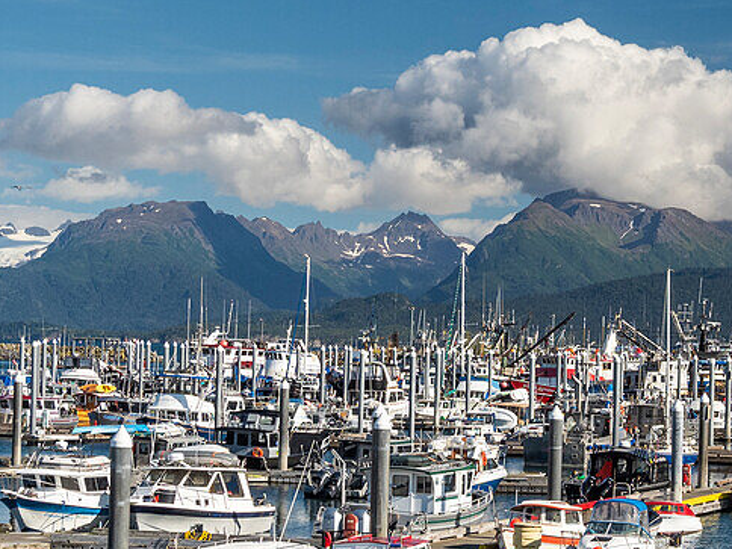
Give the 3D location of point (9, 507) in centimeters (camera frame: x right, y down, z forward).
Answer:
(-1710, 1127, 7445)

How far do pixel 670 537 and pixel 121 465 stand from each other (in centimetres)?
3584

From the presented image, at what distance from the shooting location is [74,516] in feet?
243

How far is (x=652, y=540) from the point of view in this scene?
206ft

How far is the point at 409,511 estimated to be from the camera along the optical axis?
7234 centimetres

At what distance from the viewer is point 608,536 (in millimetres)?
61976

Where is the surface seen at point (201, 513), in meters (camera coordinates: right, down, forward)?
(-7.56, 11.10, 70.86)

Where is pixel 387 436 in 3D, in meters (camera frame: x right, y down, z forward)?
(0.92, 6.68, 62.33)

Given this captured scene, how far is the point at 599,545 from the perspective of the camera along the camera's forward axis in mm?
60639

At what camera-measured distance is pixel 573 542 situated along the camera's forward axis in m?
64.1

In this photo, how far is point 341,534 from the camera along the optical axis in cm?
6561

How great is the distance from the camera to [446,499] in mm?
74454

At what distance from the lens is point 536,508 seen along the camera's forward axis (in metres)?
68.0
